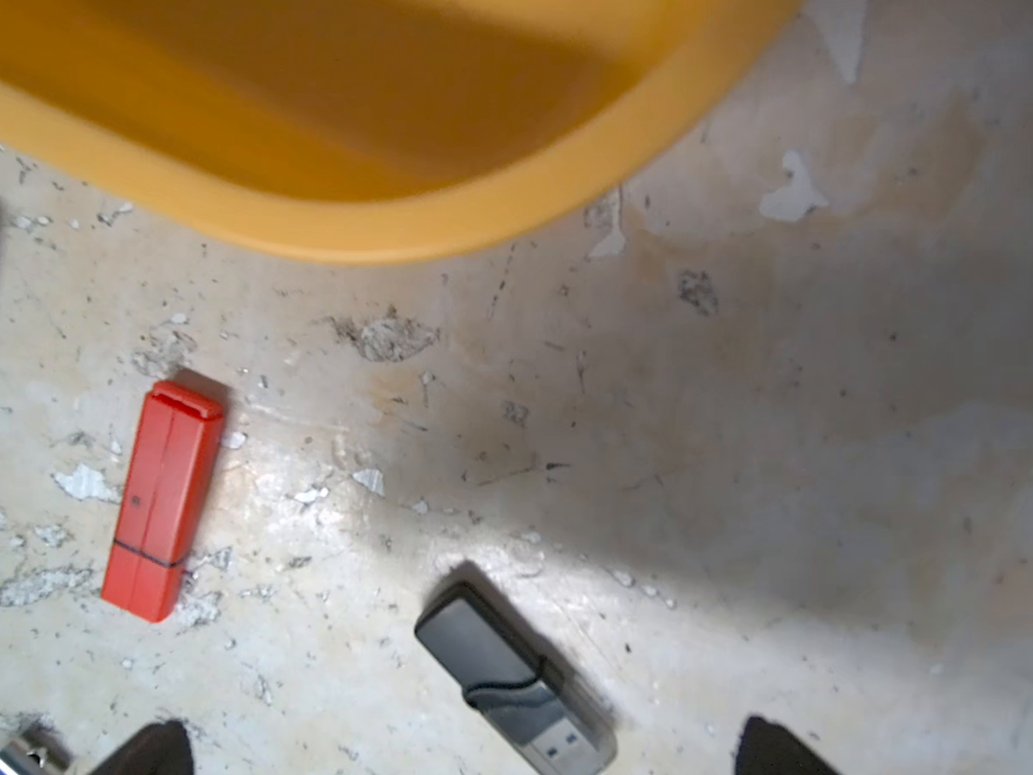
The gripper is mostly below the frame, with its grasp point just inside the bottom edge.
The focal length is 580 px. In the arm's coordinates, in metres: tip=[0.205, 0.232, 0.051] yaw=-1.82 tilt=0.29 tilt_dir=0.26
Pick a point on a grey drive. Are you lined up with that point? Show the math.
Grey drive: at (516, 684)
Going straight down, the gripper lands at: (463, 636)
Error right in the image ≈ 0.012 m
Error up in the image ≈ -0.011 m
Image right, in the arm's axes = (cos(yaw), sin(yaw)) = (cos(-1.82), sin(-1.82)) = (-0.247, -0.969)
Image up, in the arm's axes = (-sin(yaw), cos(yaw)) = (0.969, -0.247)
Move = error right × image right + error up × image up = 0.012 × (-0.247, -0.969) + (-0.011) × (0.969, -0.247) = (-0.014, -0.009) m
Goal = tip + move = (0.205, 0.232) + (-0.014, -0.009) = (0.191, 0.223) m
Distance to move = √((-0.014)² + (-0.009)²) = 0.017 m
Lined up (within 0.02 m)? 0.017 < 0.02, so yes
